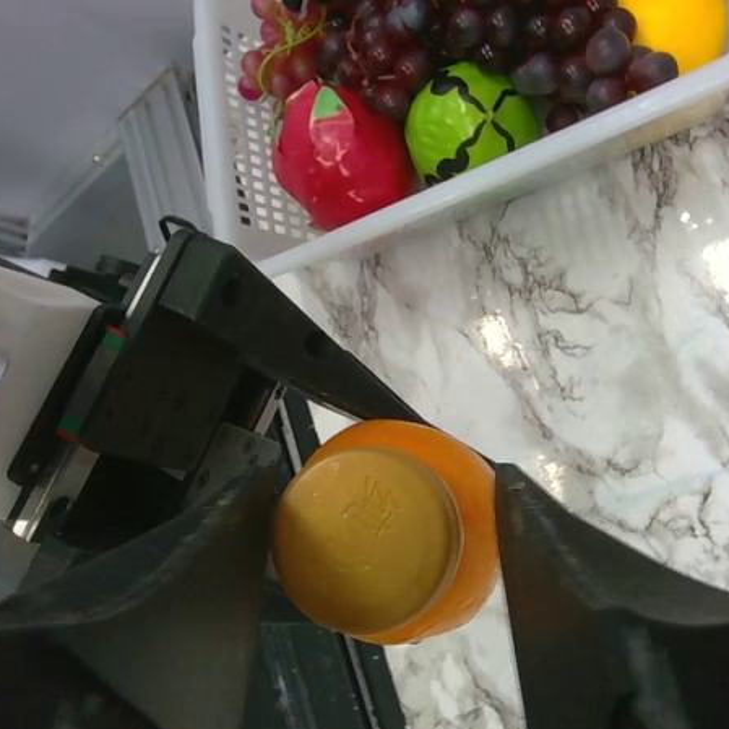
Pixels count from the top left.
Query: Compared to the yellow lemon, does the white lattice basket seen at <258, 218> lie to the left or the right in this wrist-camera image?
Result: left
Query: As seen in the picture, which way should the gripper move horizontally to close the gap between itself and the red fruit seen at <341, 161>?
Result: left
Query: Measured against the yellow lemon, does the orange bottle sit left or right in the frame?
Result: left
